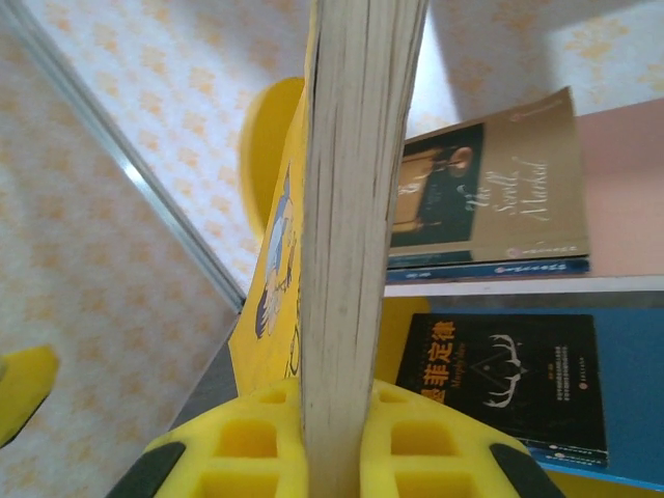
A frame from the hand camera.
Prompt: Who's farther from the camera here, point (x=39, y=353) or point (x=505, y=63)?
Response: point (x=505, y=63)

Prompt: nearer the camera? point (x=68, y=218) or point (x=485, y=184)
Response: point (x=485, y=184)

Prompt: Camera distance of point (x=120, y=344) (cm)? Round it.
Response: approximately 85 cm

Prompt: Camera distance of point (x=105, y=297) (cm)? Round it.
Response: approximately 83 cm

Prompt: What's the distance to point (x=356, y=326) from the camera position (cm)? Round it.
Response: approximately 6 cm

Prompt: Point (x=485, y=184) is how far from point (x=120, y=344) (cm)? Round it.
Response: approximately 83 cm

